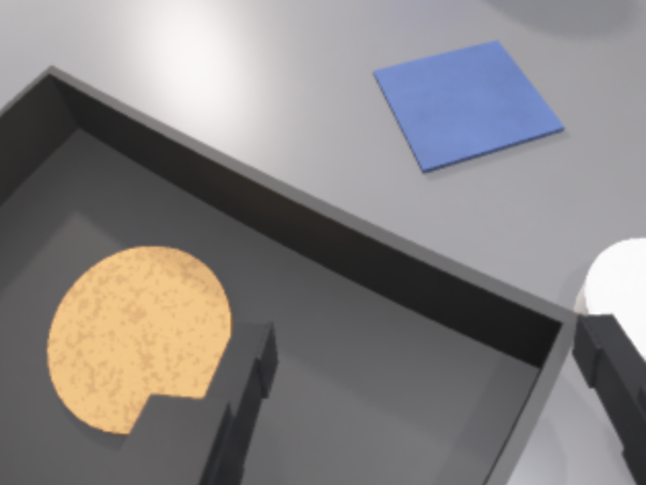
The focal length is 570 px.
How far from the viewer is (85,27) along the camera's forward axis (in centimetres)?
38.2

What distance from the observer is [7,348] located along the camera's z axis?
0.24m

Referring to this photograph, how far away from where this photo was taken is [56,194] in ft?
0.94

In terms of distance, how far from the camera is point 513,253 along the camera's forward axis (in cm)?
23.3

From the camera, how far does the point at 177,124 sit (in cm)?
30.6

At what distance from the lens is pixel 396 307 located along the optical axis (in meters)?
0.23

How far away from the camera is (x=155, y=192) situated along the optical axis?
0.28 meters
